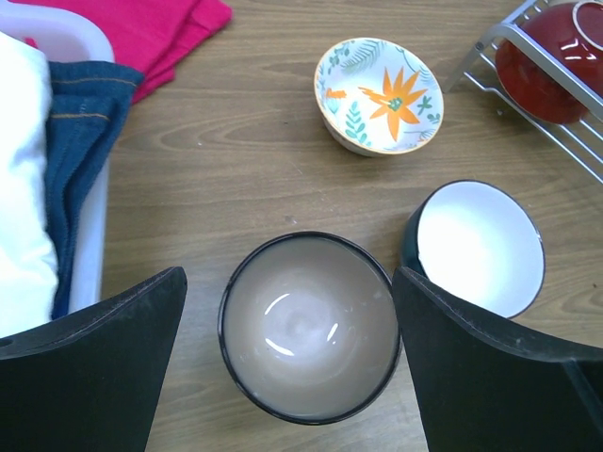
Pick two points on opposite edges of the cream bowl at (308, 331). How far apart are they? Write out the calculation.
Actual span ≈ 12.2 cm
Opposite edges: (291, 233), (324, 422)
Span in the image = √((324 - 291)² + (422 - 233)²) = 192 px
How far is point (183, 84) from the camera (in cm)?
35.2
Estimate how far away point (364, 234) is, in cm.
33.9
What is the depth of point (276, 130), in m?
0.36
